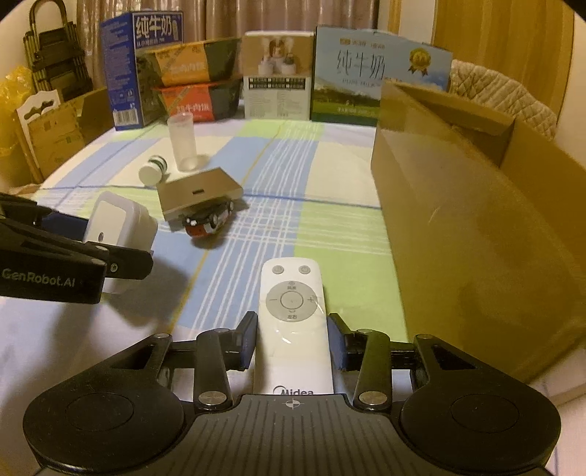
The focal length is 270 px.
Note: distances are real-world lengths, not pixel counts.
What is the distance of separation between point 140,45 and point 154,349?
0.621 metres

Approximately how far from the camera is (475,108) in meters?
0.264

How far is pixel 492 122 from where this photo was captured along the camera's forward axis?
0.883 ft

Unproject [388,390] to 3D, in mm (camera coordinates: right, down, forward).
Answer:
(24, 34, 60)

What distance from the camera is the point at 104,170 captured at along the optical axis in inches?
14.22

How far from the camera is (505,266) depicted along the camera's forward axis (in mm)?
77

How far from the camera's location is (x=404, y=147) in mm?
202

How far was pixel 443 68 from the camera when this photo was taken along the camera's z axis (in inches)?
15.26

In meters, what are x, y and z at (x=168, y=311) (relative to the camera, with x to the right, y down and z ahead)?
(-0.094, 0.044, 0.187)

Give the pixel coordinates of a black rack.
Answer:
(51, 66)

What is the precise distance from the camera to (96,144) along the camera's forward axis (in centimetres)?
45.3

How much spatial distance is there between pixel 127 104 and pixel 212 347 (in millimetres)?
616

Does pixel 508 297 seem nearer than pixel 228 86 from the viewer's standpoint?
Yes

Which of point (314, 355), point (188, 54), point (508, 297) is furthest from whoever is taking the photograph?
point (188, 54)

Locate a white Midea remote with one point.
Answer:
(293, 330)

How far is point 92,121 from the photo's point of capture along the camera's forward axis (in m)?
0.853

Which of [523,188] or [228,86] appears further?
[228,86]

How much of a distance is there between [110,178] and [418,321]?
431 millimetres

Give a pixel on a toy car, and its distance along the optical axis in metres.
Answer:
(209, 220), 0.233 metres

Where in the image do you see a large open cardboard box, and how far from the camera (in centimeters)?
[458, 205], 11.5 centimeters

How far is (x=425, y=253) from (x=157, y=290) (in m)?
0.199
